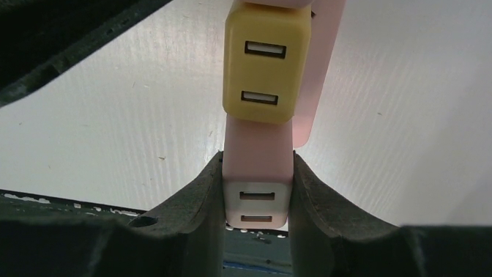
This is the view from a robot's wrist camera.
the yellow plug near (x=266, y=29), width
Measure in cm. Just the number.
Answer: 2.5
